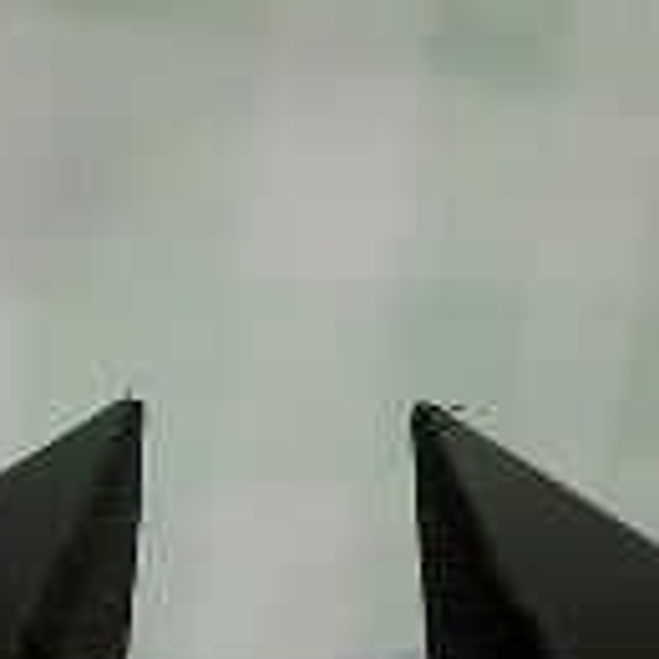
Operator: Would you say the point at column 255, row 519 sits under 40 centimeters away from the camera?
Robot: Yes
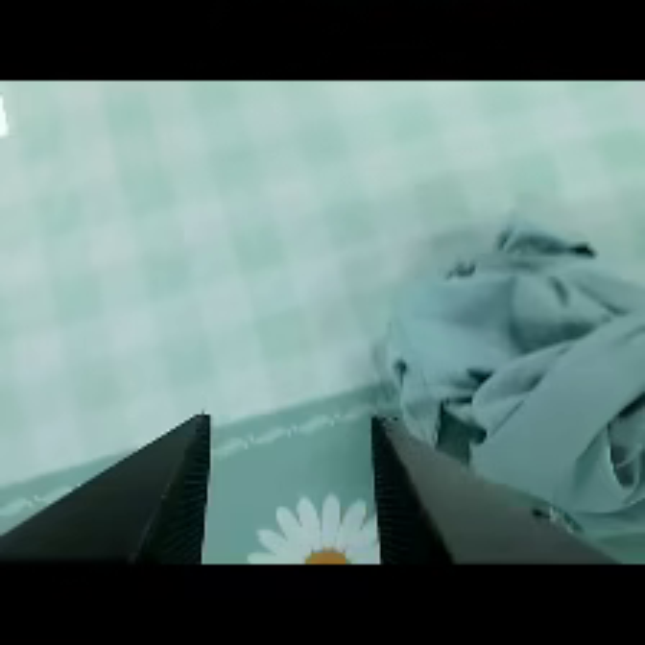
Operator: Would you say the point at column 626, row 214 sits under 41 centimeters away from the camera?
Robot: No
